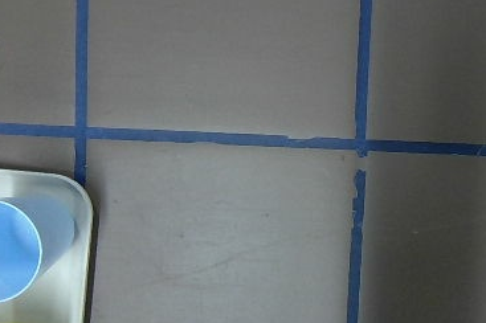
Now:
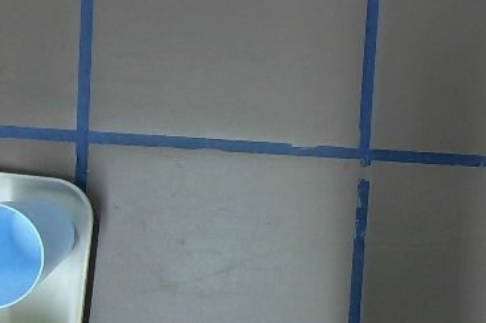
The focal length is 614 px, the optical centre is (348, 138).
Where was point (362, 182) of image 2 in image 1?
[358, 172]
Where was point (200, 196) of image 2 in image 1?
[198, 189]
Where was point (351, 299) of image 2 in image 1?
[350, 290]
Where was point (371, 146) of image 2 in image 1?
[367, 136]
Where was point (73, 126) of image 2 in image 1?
[71, 122]
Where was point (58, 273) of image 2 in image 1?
[59, 267]
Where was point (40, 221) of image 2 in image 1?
[39, 216]
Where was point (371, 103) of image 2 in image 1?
[366, 94]
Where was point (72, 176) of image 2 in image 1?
[71, 172]
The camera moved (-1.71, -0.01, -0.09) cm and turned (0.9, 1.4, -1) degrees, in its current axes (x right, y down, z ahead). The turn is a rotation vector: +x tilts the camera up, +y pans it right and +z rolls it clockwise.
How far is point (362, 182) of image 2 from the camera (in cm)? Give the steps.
Match in image 1: (358, 172)
Lens distortion: small
Without the rotation = (358, 172) rotated by (-0.9, -1.4, 1) degrees = (342, 182)
Shift in x = 342 − 362 = -20 px
Pixels from centre = 342 − 348 = -6 px
Depth = (focal length × move right − pixels from centre × move ahead) ÷ shift = (614 × (-1.71) − (-6) × (-0.09)) ÷ (-20) = (-1049.94 − 0.54) ÷ (-20) = -1050.48 ÷ (-20) = 52.5 cm
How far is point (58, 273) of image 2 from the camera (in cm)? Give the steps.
Match in image 1: (59, 267)
Lens distortion: small
Without the rotation = (59, 267) rotated by (-0.9, -1.4, 1) degrees = (37, 273)
Shift in x = 37 − 58 = -21 px
Pixels from centre = 37 − 348 = -311 px
Depth = (focal length × move right − pixels from centre × move ahead) ÷ shift = (614 × (-1.71) − (-311) × (-0.09)) ÷ (-21) = (-1049.94 − 27.99) ÷ (-21) = -1077.93 ÷ (-21) = 51.3 cm
